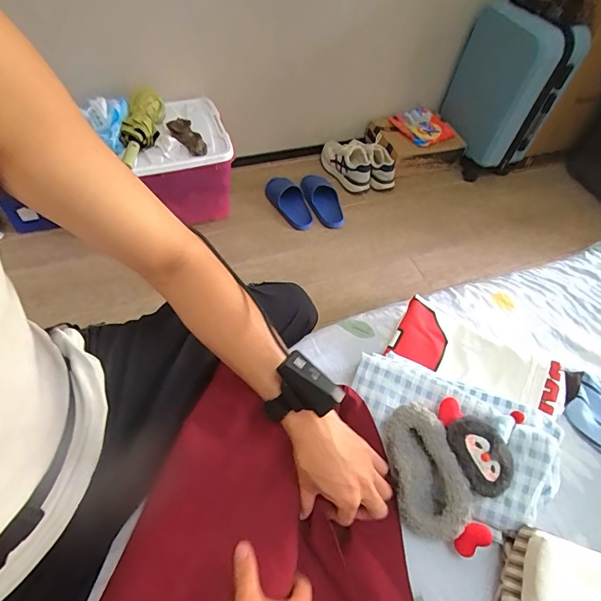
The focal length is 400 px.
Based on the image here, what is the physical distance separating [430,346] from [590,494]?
0.953 ft

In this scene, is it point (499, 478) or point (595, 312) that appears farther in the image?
point (595, 312)

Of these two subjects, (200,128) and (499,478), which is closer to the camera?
(499,478)

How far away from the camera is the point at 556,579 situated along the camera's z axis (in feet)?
1.403

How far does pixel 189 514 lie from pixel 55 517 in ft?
0.530

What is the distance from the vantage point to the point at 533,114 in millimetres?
1335

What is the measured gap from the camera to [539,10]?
44.38 inches

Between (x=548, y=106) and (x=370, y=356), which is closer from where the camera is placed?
(x=370, y=356)

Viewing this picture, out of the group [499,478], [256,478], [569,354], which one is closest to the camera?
[499,478]

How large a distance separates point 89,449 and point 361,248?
42.65 inches

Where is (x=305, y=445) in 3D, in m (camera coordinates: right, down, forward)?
(0.005, 0.158, 0.439)

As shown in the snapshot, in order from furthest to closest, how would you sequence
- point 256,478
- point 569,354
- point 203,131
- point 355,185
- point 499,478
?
point 355,185, point 203,131, point 569,354, point 256,478, point 499,478

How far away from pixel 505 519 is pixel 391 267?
0.912 metres

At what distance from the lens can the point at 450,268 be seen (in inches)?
52.90

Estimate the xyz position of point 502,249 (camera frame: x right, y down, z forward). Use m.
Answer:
(0.718, -0.182, 1.433)

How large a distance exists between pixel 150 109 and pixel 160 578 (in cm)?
114.6

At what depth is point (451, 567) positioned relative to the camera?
507 mm

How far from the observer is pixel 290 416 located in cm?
43.7

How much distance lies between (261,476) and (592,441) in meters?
0.489

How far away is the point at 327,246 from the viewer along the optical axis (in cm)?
137.2

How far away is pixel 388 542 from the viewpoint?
1.664 ft

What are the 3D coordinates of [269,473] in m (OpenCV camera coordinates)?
(-0.041, 0.228, 0.532)

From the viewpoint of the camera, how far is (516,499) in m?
0.498
